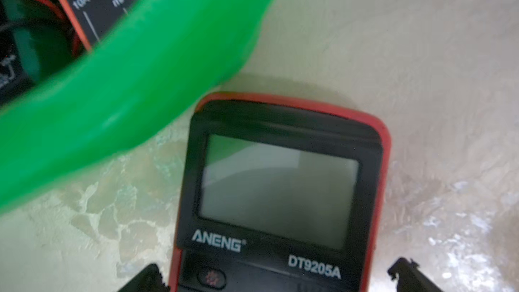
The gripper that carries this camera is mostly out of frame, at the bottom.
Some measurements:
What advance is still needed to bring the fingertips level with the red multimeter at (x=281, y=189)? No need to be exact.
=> 2 centimeters
